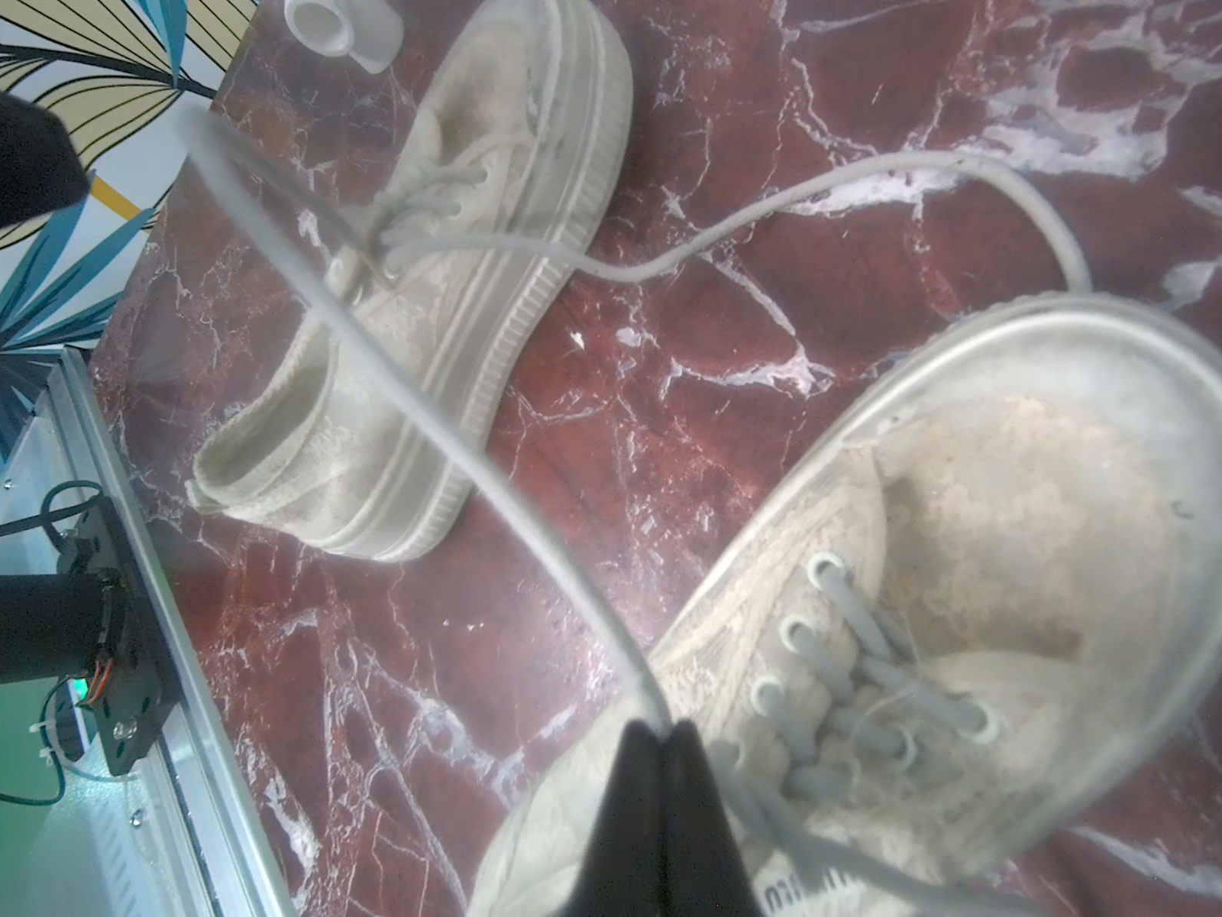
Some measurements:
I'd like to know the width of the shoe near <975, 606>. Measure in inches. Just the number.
5
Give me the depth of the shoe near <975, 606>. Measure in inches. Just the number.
5
